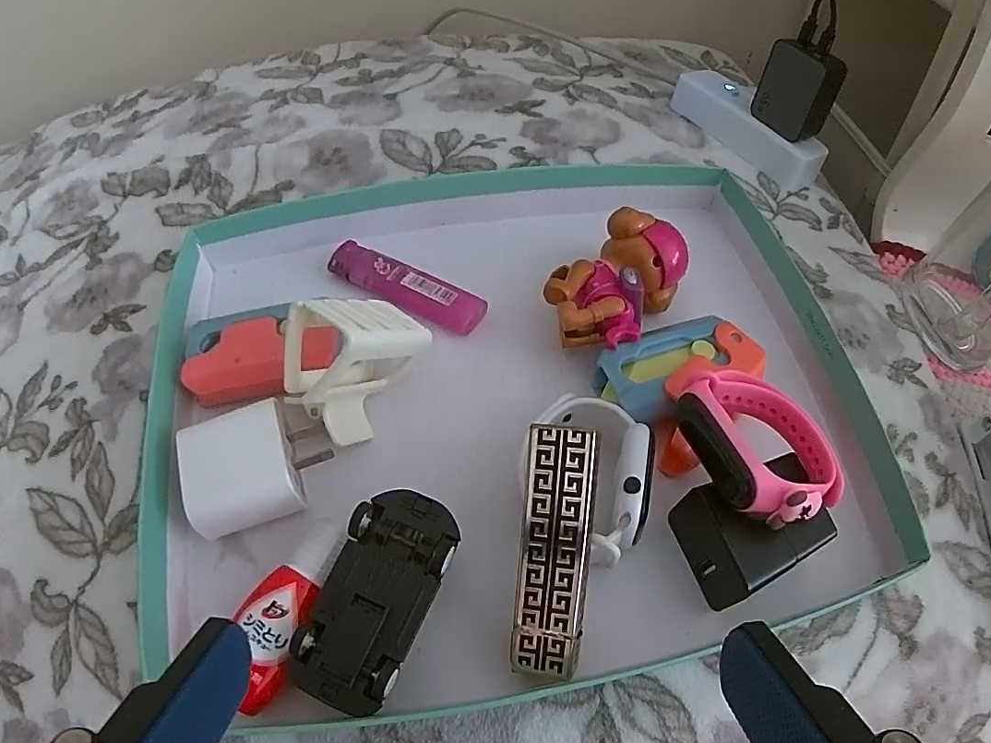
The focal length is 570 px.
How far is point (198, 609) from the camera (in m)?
0.19
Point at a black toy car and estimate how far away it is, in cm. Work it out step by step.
Pixel: (379, 605)
Edge pixels: (325, 576), (423, 623)
Size in the image = sqrt((423 - 325)^2 + (623 - 576)^2) = 109 px
True size: about 3.5 cm
Depth = focal length * true size / size in the image = 570 * 3.5 / 109 = 18.3 cm
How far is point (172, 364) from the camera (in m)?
0.22
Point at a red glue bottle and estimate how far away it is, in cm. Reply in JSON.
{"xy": [273, 638], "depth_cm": 17.2}
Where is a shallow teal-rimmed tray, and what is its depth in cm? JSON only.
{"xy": [153, 453], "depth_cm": 19.5}
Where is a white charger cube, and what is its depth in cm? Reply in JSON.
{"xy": [238, 473], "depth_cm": 18.9}
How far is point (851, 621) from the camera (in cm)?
19.3
